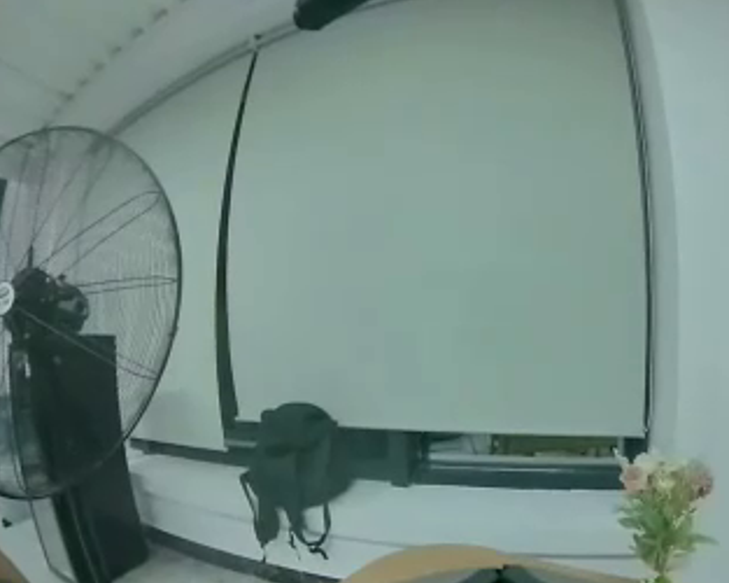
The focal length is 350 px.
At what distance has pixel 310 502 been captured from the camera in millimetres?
1092

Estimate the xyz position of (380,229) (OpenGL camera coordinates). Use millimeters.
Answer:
(55, 223, -1341)

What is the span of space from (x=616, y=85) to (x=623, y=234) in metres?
0.596

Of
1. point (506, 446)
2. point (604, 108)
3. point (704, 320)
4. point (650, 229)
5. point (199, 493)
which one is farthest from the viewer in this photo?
point (199, 493)

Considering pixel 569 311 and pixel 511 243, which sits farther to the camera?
pixel 511 243

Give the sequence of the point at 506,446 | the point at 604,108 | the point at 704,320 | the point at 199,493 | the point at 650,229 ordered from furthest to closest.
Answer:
the point at 199,493, the point at 506,446, the point at 604,108, the point at 650,229, the point at 704,320

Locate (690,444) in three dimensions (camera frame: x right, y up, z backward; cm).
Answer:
(83.0, -36.3, -58.6)

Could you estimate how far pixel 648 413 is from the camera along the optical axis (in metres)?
0.798

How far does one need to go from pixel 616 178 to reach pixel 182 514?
218.9cm

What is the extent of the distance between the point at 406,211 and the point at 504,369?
65.8 cm

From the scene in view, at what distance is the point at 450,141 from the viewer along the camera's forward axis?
4.191 ft

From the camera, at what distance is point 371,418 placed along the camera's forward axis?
125.0 cm

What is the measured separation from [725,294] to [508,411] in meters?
0.754

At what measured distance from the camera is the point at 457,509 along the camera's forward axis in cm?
96.7

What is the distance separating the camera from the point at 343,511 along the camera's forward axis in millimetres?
1078

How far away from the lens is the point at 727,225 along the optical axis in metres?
0.650

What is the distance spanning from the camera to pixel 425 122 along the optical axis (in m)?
1.341

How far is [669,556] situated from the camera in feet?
0.779

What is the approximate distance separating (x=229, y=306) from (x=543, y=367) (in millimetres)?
1339

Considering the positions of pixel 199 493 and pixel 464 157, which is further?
pixel 199 493

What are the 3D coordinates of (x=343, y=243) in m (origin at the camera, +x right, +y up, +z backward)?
(-0.079, 0.177, -1.406)

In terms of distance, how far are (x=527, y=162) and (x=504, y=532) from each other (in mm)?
1223

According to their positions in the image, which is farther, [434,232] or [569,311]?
[434,232]
